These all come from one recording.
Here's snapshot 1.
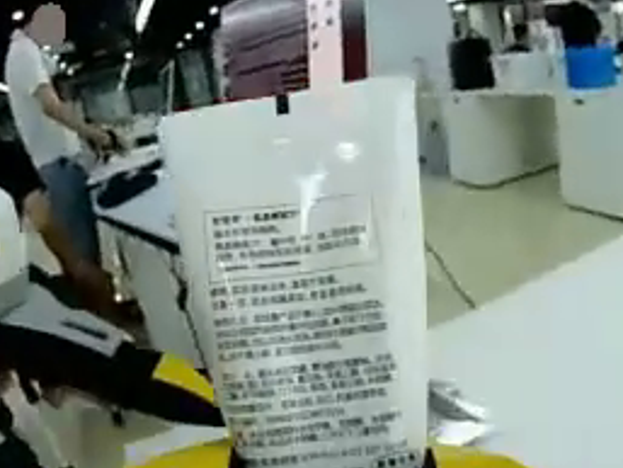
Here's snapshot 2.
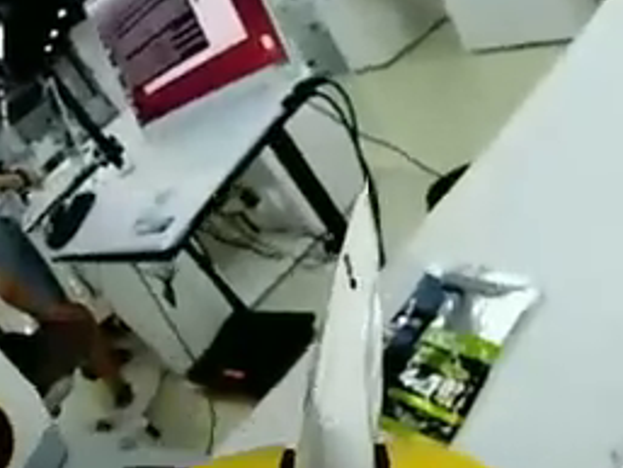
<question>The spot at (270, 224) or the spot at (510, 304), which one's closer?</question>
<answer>the spot at (510, 304)</answer>
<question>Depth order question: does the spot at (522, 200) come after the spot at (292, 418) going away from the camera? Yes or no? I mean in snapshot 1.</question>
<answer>yes</answer>
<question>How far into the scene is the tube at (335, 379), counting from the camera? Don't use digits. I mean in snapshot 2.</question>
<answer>ten centimetres</answer>
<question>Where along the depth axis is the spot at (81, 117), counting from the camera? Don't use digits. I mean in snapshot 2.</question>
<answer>one hundred thirty centimetres</answer>
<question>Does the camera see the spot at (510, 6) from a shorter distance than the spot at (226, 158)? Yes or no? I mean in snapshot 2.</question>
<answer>no</answer>
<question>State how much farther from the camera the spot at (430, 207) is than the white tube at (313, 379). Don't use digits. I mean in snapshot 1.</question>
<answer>three hundred fifty centimetres</answer>
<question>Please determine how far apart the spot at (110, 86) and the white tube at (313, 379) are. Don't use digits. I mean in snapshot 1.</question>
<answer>five hundred eleven centimetres</answer>
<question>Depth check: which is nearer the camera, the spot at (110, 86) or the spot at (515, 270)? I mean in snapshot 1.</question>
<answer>the spot at (515, 270)</answer>
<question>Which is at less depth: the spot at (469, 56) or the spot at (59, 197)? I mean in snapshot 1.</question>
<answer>the spot at (59, 197)</answer>
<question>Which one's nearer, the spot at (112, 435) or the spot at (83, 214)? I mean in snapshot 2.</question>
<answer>the spot at (83, 214)</answer>
